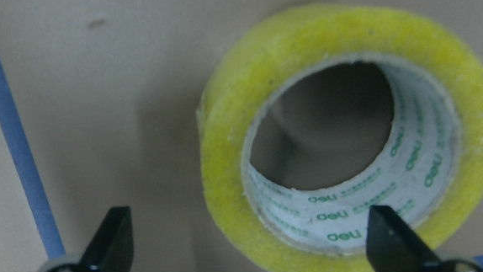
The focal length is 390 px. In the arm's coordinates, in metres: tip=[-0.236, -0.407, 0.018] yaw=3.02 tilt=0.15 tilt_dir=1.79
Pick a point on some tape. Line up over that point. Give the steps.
Tape: pixel (302, 234)
Spot straight below the gripper: (248, 217)
Gap right in the picture: about 0.021 m
Gap up in the picture: about -0.008 m
Picture right, in the arm's axes = (cos(yaw), sin(yaw)) = (cos(3.02), sin(3.02)) = (-0.993, 0.121)
Picture up, in the arm's axes = (-sin(yaw), cos(yaw)) = (-0.121, -0.993)
Move = gap right * picture right + gap up * picture up = 0.021 * (-0.993, 0.121) + (-0.008) * (-0.121, -0.993) = (-0.020, 0.010) m
Goal = tip + move = (-0.236, -0.407) + (-0.020, 0.010) = (-0.256, -0.397) m
Length of the move = sqrt((-0.020)^2 + 0.010^2) = 0.022 m
Lined up before moving (within 0.02 m)? 0.022 >= 0.02, so no
